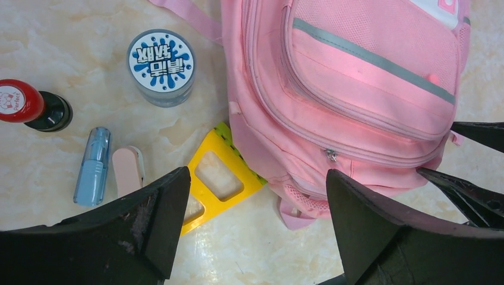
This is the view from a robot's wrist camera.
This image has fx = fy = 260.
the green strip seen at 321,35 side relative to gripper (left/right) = right
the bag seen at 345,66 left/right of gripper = right
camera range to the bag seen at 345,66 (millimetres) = 228
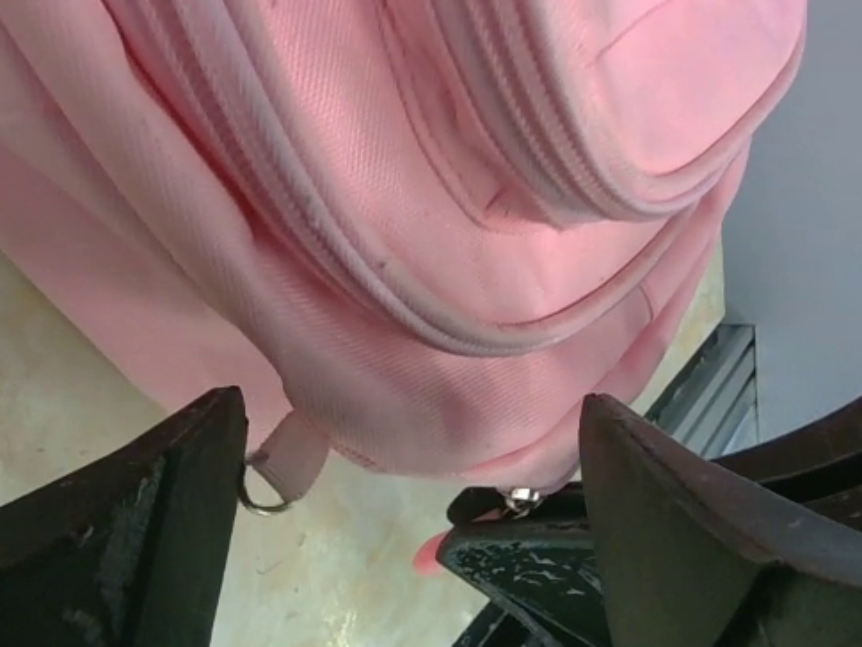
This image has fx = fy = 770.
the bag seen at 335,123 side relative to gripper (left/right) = left
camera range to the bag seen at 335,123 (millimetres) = 120
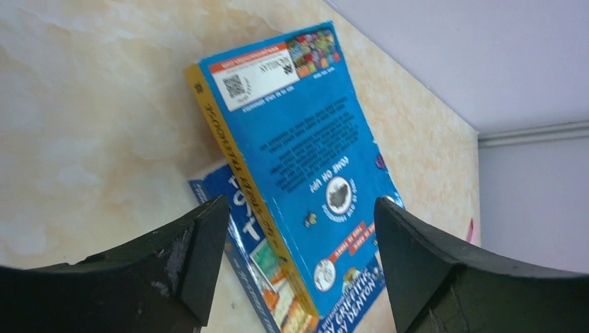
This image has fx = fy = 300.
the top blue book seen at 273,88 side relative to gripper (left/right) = left
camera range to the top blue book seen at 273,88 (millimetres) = 202
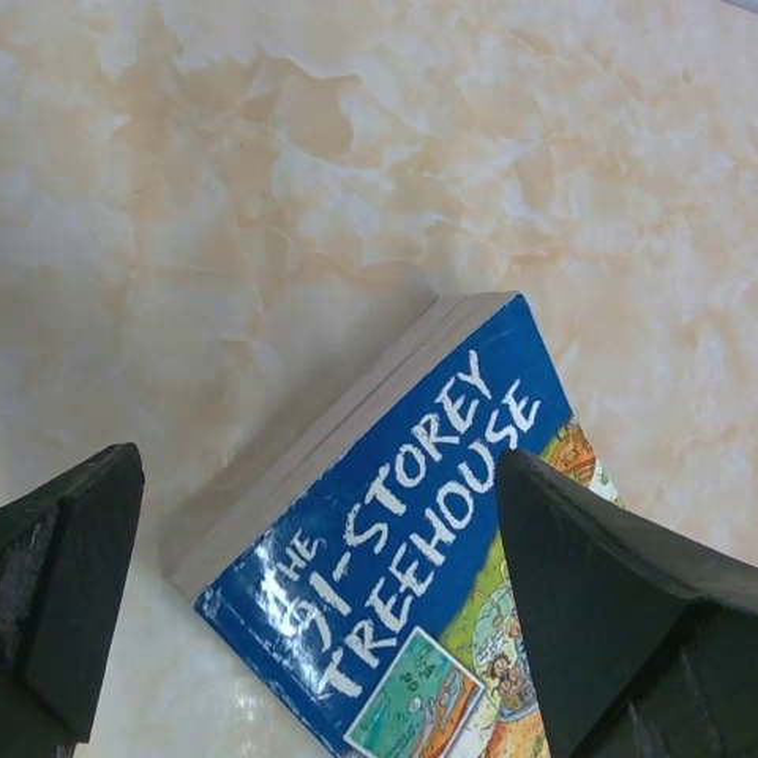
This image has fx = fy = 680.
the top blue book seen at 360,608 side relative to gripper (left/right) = right
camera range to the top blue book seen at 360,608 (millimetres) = 193
